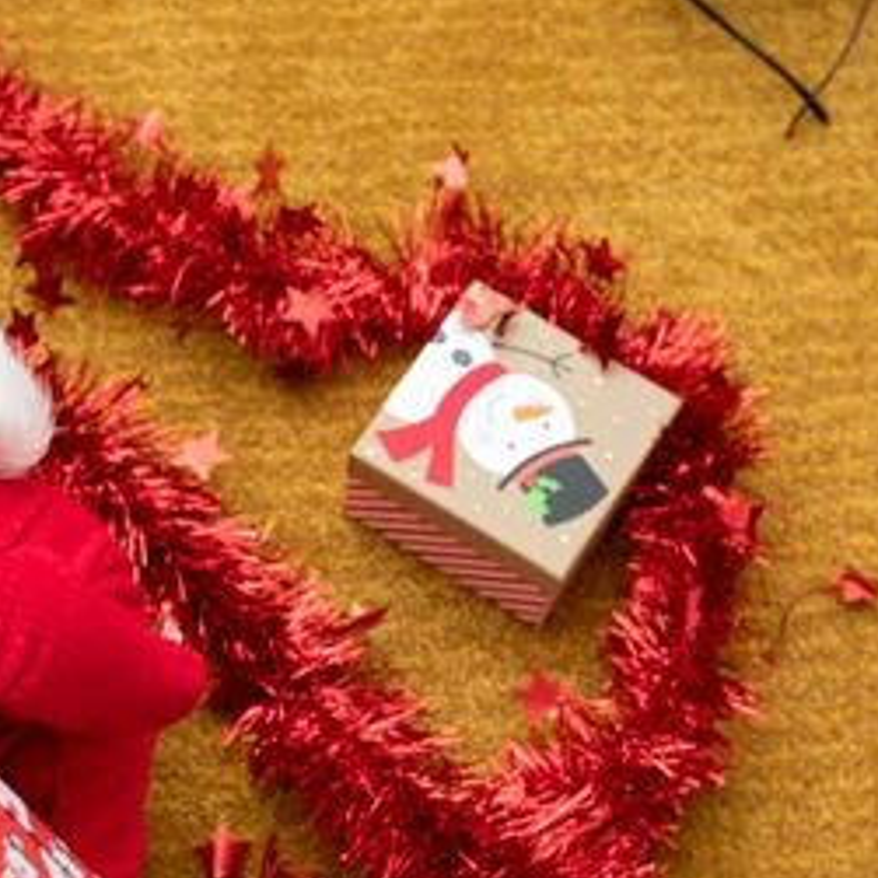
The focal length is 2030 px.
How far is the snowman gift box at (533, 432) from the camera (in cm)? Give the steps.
Edge pixels: (570, 334), (427, 564)
True size ≈ 16.8 cm
Size in the image = √((570 - 427)² + (564 - 334)²) = 271 px
Depth = focal length × true size / size in the image = 2030 × 16.8 / 271 = 125.8 cm
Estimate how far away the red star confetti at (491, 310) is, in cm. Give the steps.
Edge pixels: (458, 301), (505, 332)
True size ≈ 3.6 cm
Size in the image = √((505 - 458)² + (332 - 301)²) = 56 px
Depth = focal length × true size / size in the image = 2030 × 3.6 / 56 = 130.5 cm
